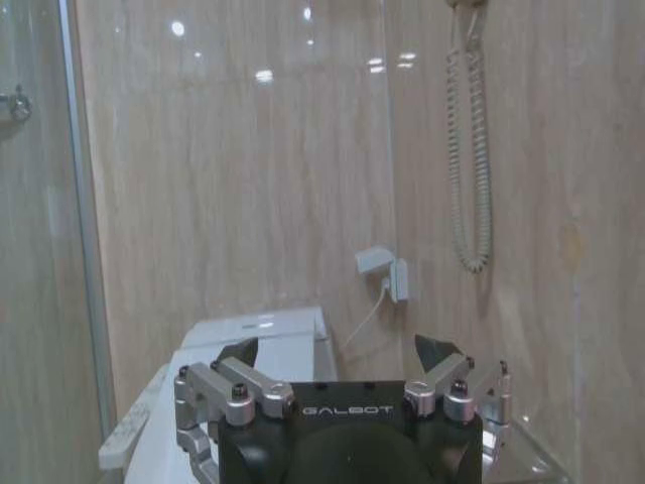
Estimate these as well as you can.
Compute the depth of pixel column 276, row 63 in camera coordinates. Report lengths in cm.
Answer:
112.9 cm
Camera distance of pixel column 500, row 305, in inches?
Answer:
19.0 in
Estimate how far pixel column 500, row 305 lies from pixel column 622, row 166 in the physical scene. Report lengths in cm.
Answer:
23.8 cm
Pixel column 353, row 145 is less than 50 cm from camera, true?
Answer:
No
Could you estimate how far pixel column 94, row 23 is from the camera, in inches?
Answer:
44.1 in
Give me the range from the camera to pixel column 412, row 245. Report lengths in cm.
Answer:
93.7 cm
